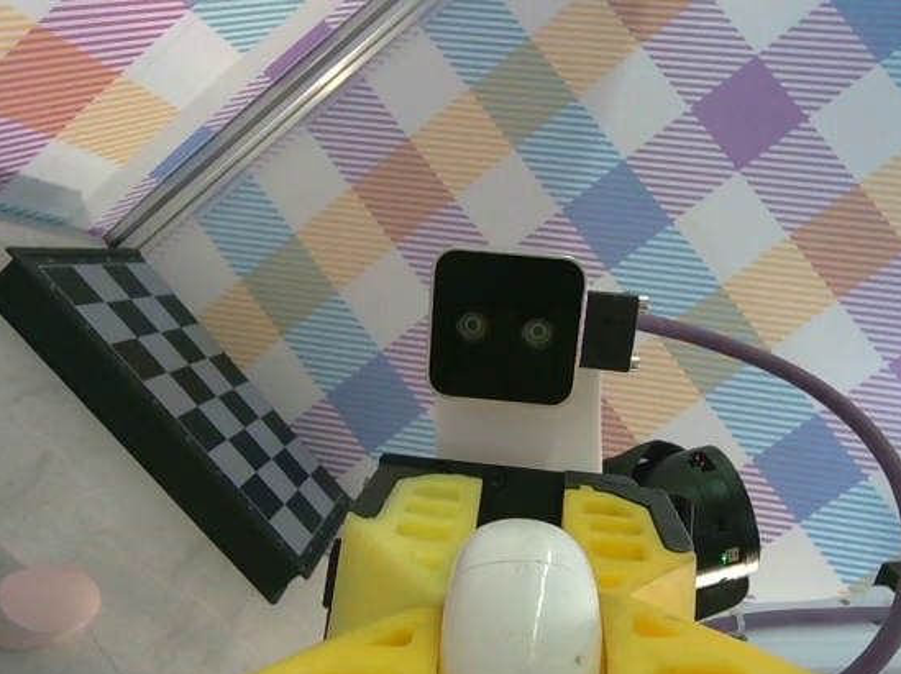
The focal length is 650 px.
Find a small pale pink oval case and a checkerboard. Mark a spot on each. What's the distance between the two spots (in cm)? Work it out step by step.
Small pale pink oval case: pixel (46, 602), depth ≈ 36.2 cm
Checkerboard: pixel (169, 364), depth ≈ 59.0 cm
Offset across the image ≈ 15.5 cm
Depth offset = 59.0 - 36.2 = 22.8 cm
Straight-line distance = √(offset across the image² + depth offset²) = √(15.5² + 22.8²) = 27.6 cm
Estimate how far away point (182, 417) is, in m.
0.555
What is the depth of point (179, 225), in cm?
77.6
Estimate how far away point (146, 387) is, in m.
0.536
